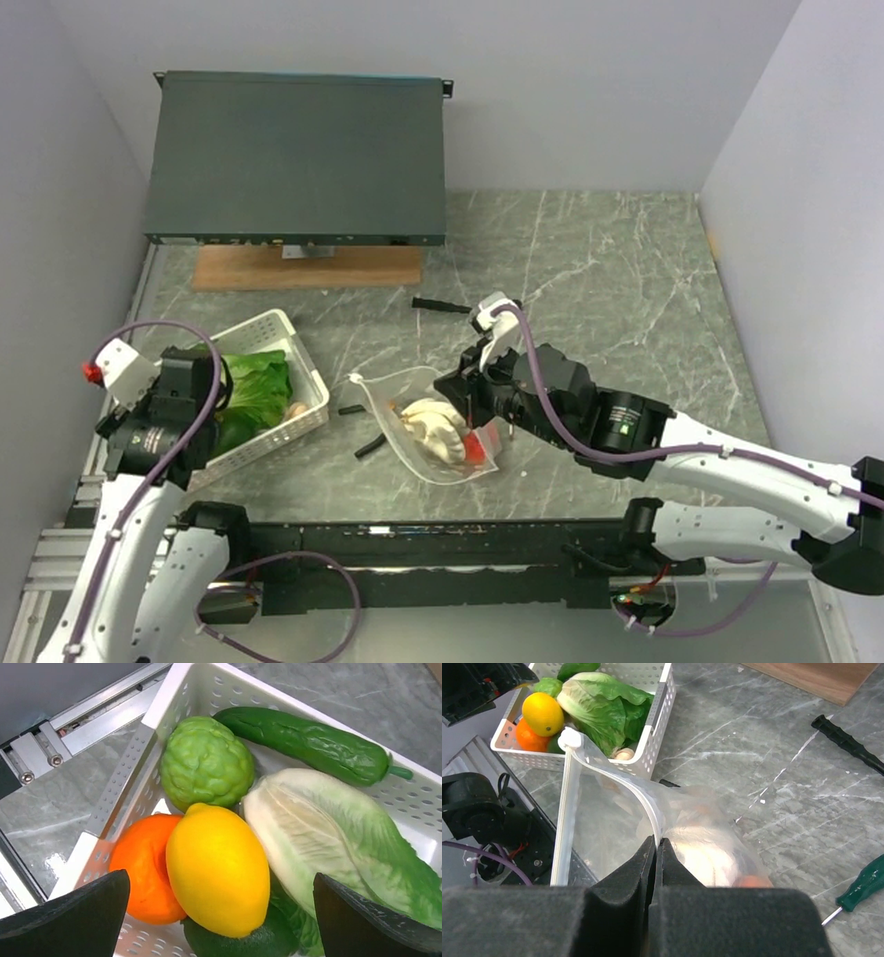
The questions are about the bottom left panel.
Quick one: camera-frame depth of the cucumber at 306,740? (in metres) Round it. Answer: 0.22
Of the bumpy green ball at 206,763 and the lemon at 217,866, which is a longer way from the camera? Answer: bumpy green ball
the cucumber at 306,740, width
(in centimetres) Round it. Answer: 3
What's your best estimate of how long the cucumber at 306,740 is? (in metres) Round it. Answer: 0.12
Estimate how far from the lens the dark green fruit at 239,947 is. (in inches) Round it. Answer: 9
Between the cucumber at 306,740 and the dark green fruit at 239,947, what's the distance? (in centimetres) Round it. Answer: 15
